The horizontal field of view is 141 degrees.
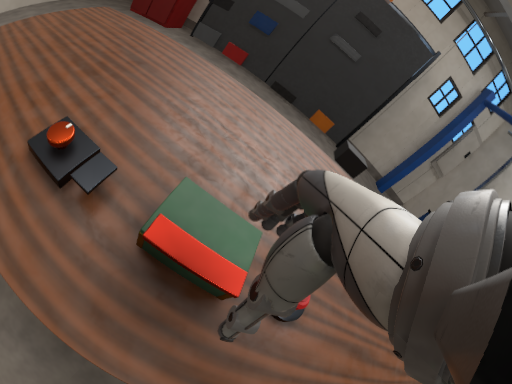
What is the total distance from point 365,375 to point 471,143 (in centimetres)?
636.5

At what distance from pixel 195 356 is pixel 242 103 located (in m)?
0.766

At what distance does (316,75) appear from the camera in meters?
3.481

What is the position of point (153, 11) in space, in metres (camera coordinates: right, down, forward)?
(-2.183, -3.845, 2.841)

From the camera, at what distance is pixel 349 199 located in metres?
0.079

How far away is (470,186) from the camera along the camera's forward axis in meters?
3.160

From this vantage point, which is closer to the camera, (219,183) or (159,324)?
(159,324)

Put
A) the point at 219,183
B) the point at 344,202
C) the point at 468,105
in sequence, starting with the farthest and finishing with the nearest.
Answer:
1. the point at 468,105
2. the point at 219,183
3. the point at 344,202

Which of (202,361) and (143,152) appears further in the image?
(143,152)

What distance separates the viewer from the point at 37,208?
0.613 ft

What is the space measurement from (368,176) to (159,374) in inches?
215.60

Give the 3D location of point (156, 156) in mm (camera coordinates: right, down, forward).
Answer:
(-200, -71, 381)

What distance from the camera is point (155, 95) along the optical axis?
18.82 inches

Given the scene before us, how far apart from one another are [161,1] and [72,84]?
15.149ft

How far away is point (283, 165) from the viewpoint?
0.643m

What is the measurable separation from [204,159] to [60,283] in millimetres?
376

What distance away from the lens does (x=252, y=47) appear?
3.447 metres

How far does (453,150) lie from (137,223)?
637.2 centimetres

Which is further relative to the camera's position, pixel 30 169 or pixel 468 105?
pixel 468 105

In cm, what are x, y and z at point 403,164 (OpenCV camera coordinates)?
(367.0, -68.4, 423.4)

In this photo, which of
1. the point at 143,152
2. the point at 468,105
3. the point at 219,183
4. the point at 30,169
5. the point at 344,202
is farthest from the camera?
the point at 468,105

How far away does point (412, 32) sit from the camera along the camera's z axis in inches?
88.80

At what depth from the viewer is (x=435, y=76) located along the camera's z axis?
2.923m
